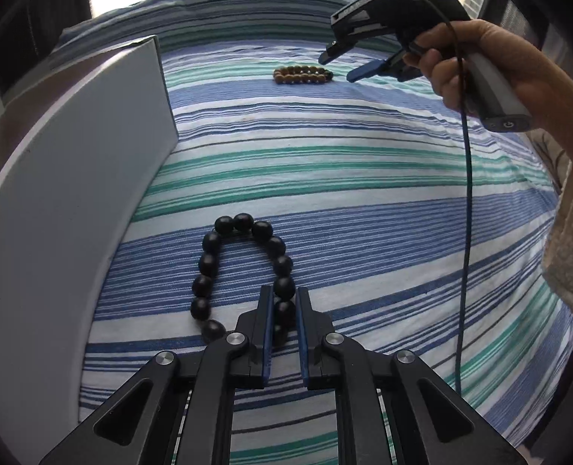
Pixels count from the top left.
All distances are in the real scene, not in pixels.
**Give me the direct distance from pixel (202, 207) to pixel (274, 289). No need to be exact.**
71mm.

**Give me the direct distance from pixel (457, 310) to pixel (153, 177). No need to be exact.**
242mm.

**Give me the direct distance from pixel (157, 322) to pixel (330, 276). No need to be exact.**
102mm.

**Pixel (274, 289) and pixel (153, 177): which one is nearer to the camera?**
Pixel (274, 289).

